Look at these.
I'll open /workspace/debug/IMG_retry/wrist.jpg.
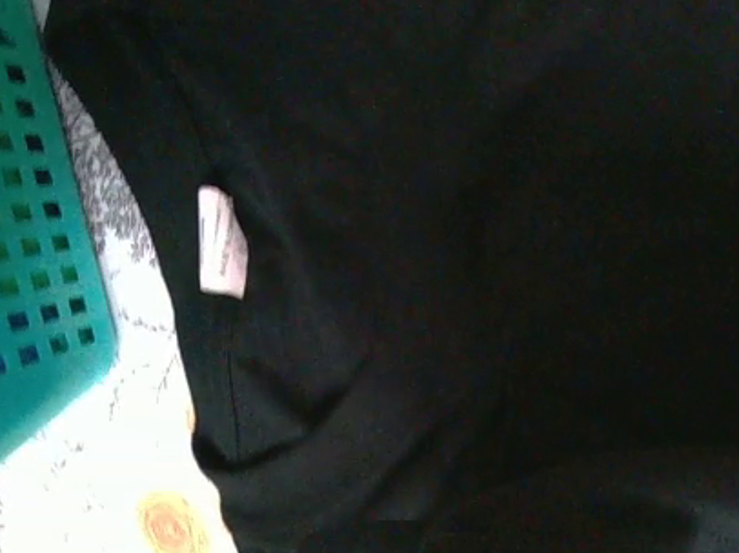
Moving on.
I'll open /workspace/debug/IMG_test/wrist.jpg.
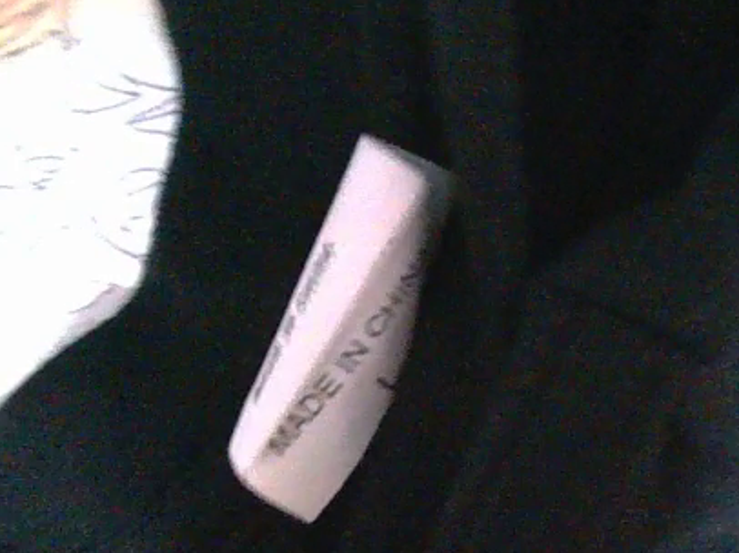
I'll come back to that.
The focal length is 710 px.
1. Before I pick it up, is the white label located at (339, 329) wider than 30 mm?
no
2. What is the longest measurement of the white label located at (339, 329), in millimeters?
Looks like 43 mm.
